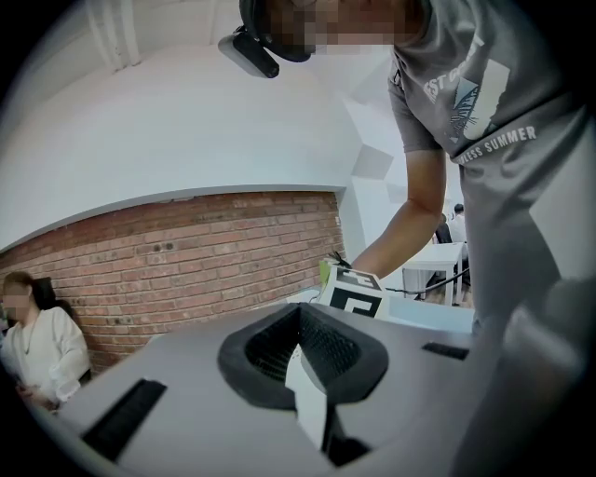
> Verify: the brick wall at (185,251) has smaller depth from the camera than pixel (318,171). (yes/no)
Yes.
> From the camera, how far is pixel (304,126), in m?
0.744
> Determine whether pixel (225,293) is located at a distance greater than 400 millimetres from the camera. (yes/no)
Yes.
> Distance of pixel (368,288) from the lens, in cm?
12.4
